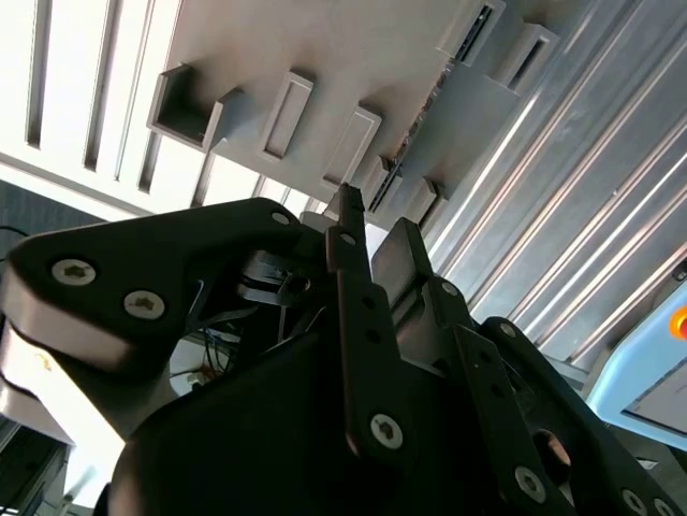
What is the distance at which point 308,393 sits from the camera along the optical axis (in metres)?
0.075

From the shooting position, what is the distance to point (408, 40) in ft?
0.829

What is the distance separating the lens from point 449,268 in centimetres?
34.5

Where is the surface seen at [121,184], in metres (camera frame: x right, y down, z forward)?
(-0.164, -0.052, 0.314)

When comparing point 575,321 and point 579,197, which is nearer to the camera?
point 579,197

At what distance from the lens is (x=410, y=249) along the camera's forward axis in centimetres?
14.4

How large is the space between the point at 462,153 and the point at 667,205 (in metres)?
0.164

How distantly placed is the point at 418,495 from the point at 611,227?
32.5 cm

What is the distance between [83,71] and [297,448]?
0.301 meters

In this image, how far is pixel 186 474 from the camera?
5.4 centimetres

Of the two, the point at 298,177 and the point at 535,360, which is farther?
the point at 298,177

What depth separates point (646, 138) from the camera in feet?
0.939

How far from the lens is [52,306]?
0.065 meters

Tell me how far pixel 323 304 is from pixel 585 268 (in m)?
0.314

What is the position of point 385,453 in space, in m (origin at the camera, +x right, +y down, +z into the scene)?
(0.007, 0.030, 0.063)

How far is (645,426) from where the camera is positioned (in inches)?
14.99

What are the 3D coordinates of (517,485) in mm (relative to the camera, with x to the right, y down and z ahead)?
(29, 37, 68)

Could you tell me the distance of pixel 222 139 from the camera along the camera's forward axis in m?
0.288

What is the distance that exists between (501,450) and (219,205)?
82mm

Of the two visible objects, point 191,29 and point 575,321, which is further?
point 575,321

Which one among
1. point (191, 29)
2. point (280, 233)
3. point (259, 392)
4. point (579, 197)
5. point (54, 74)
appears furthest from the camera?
point (579, 197)

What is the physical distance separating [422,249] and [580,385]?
357 mm

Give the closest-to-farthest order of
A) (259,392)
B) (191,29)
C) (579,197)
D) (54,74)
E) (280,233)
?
1. (259,392)
2. (280,233)
3. (191,29)
4. (54,74)
5. (579,197)
